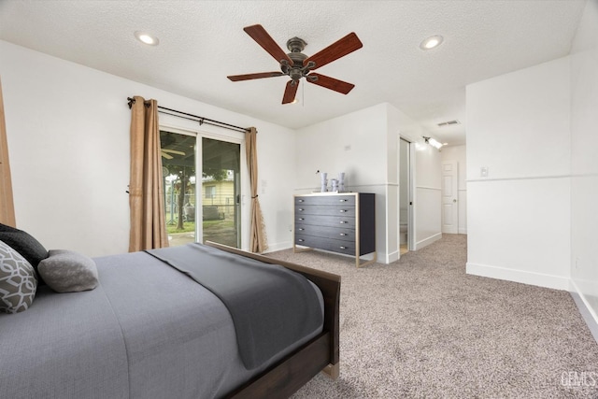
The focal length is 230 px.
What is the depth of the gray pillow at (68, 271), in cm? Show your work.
Edges: (37, 272), (98, 272)
Physical size ≈ 29.1 cm
Apparent size = 98 - 37 = 61 px
Distance = focal length × physical size / apparent size = 230 × 29.1 / 61 = 109.7 cm
